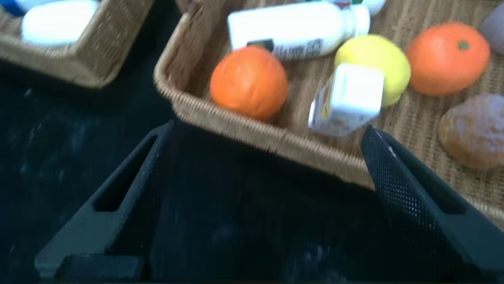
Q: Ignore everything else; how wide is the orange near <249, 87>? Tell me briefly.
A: 7.3 centimetres
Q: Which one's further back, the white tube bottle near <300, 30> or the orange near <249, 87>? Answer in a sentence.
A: It's the white tube bottle.
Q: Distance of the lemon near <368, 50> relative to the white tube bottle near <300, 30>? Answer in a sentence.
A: That's roughly 7.0 centimetres.
